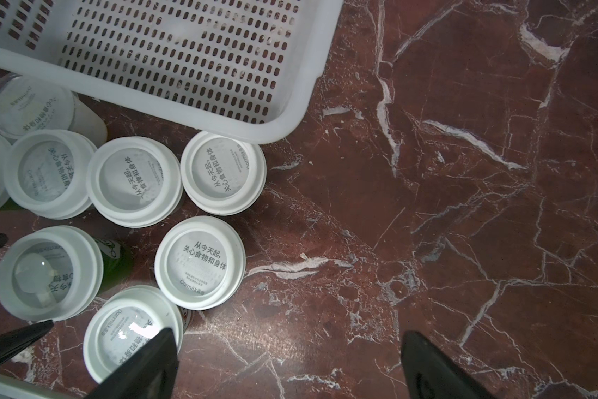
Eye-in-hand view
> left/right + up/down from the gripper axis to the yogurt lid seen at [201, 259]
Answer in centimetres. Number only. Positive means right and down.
[-7.4, 3.7]
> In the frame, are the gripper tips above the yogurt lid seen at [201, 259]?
no
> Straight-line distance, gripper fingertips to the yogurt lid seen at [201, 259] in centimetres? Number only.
12.7
